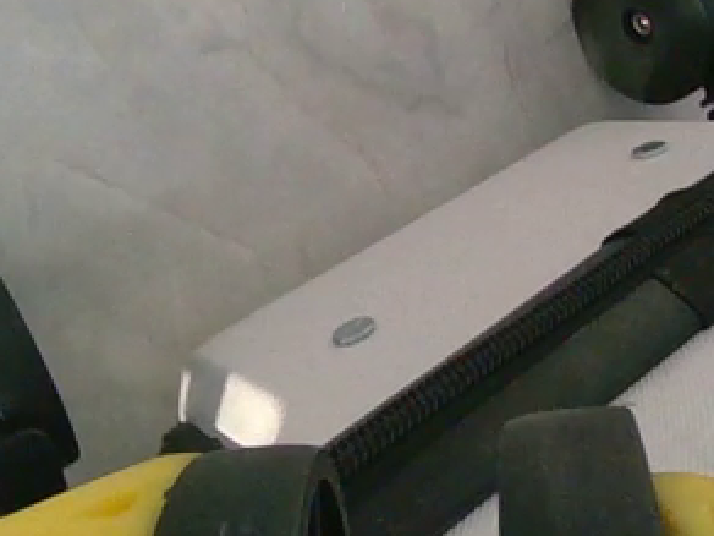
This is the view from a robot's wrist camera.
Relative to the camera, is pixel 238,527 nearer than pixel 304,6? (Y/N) Y.
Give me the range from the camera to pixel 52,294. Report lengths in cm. 25.2 cm.
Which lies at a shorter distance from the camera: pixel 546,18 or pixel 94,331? Pixel 94,331.
